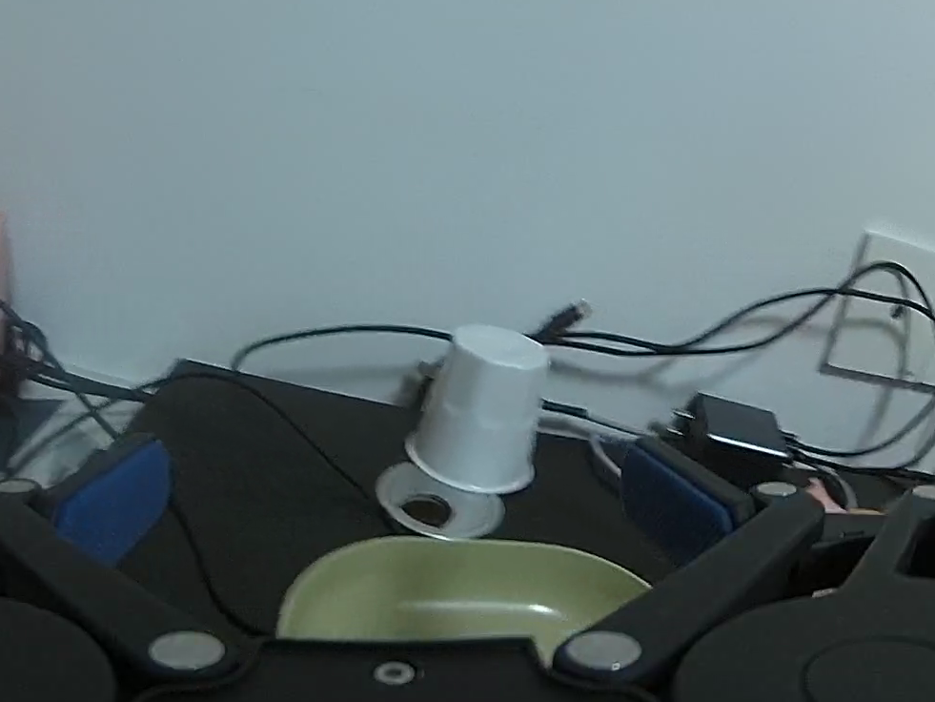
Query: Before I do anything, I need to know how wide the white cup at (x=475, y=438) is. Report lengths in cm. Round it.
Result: Approximately 6 centimeters.
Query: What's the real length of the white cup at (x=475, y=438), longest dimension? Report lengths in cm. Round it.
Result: My estimate is 9 centimeters.
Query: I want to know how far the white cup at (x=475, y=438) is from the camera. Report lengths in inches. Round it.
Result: The camera is 14 inches from the white cup at (x=475, y=438).
